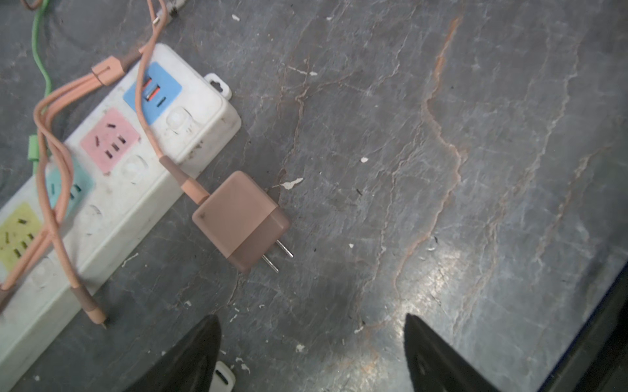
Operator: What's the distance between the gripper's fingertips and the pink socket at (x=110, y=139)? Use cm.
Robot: Around 17.3 cm to the pink socket at (x=110, y=139).
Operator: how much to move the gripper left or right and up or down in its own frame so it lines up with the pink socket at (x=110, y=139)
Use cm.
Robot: Move the gripper 13.6 cm left and 5.5 cm up.
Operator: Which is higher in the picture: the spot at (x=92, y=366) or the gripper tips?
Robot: In the picture, the gripper tips appear higher than the spot at (x=92, y=366).
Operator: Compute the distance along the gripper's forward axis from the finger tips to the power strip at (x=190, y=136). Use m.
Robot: About 0.084 m.
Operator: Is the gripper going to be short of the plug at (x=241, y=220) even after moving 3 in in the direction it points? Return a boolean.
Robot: False
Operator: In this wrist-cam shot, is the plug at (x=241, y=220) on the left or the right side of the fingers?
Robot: Should be left.
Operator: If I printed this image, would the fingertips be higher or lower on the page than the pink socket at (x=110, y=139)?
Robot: In the image, the fingertips appear lower than the pink socket at (x=110, y=139).
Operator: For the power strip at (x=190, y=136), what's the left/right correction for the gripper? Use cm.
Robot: Approximately 7.7 cm left.
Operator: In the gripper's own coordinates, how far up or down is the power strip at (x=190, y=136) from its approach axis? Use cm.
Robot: The TCP, moving up or down in the gripper's frame to center on the power strip at (x=190, y=136), needs to go 5.8 cm up.
